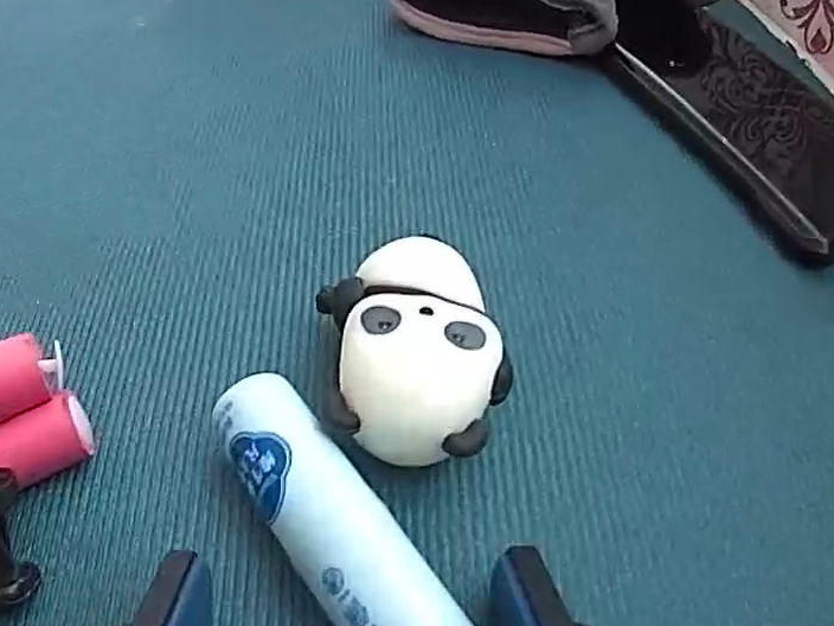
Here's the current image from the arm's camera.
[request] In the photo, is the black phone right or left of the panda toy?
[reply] Right
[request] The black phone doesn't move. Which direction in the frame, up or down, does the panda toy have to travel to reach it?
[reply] Up
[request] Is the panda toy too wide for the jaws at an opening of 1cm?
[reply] Yes
